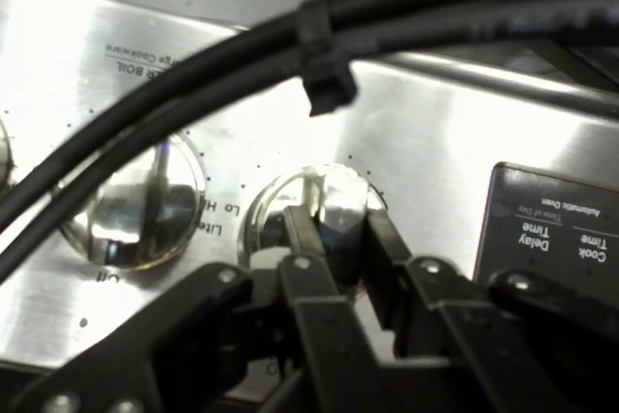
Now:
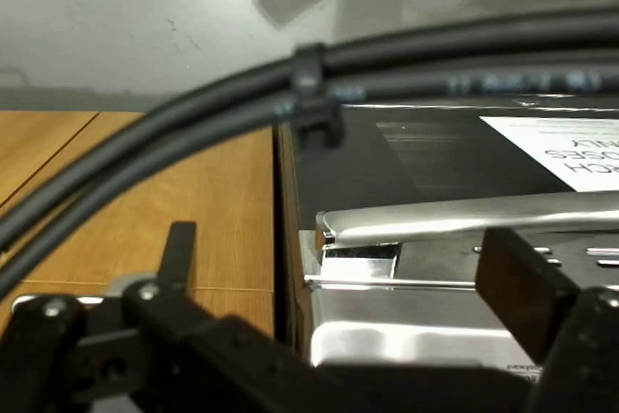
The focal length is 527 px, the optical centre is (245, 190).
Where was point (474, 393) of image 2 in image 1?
on the gripper
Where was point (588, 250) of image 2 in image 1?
hidden
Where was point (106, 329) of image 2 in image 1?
on the gripper
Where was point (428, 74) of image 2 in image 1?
moved
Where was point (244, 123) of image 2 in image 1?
moved
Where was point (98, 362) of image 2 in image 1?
on the gripper
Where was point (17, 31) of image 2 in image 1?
out of view
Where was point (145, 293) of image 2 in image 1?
on the gripper
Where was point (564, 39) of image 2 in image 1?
on the gripper
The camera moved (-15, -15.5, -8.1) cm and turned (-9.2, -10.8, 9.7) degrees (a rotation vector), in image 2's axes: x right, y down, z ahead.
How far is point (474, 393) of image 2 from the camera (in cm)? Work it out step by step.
Match in image 1: it moves with the camera, so can't triangulate
Depth by eye ≈ 9.1 cm
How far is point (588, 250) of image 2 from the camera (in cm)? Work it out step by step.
Match in image 1: hidden, so can't triangulate
Depth by eye ≈ 39.0 cm
